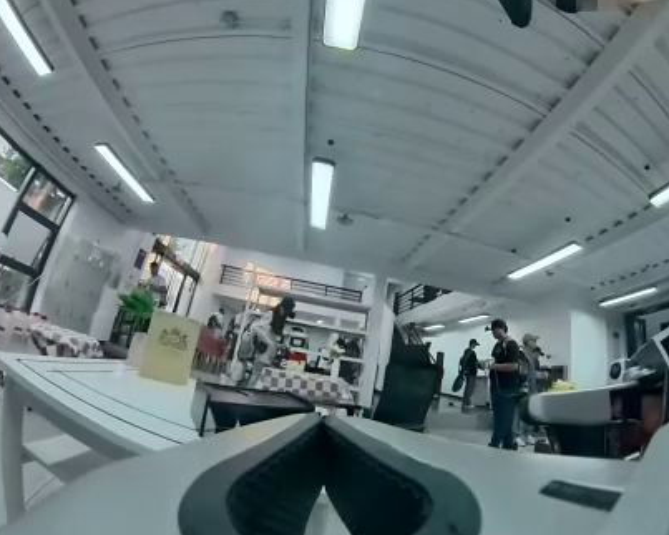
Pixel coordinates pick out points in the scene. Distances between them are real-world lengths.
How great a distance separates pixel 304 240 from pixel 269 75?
269.3 centimetres

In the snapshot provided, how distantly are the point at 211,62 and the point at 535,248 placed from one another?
4708 millimetres

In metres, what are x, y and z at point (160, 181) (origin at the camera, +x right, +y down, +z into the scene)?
(-2.401, -1.220, 2.979)

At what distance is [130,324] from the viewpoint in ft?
14.31

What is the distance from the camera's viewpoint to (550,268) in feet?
10.68

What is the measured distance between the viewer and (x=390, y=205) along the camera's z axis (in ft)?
10.57

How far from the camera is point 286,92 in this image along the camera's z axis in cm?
191.1

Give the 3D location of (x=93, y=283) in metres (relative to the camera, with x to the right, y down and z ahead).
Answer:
(-4.181, 0.213, 3.325)

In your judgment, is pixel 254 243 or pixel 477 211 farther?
pixel 254 243

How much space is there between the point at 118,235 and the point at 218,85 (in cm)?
381.2

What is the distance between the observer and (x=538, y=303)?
453.8cm

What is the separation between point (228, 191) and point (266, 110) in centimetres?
164.5

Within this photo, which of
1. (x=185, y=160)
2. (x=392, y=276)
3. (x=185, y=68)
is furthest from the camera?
(x=392, y=276)

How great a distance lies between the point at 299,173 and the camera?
8.511 feet

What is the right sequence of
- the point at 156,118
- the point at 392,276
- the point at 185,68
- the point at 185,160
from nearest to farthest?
the point at 185,68 < the point at 156,118 < the point at 185,160 < the point at 392,276

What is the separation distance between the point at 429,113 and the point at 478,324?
4481mm

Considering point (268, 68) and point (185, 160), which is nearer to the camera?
point (268, 68)

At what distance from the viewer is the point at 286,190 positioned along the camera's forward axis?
128.01 inches

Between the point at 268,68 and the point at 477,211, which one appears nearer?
the point at 268,68

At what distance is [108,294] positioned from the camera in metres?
3.76

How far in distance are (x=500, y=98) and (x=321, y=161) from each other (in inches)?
62.56

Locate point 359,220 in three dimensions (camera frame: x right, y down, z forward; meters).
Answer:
(0.363, -0.693, 3.626)

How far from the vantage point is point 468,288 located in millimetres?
4549
